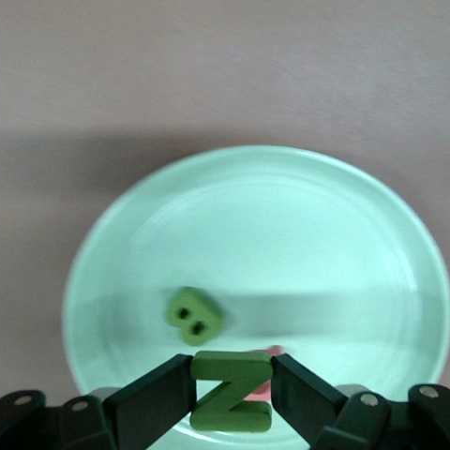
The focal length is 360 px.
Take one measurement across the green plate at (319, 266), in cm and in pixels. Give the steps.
True size ≈ 18.2 cm
Edges: (73, 266), (447, 275)
Size in the image = √((447 − 73)² + (275 − 266)²) = 374 px
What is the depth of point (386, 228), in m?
0.182
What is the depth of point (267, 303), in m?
0.201
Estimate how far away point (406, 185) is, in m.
0.192
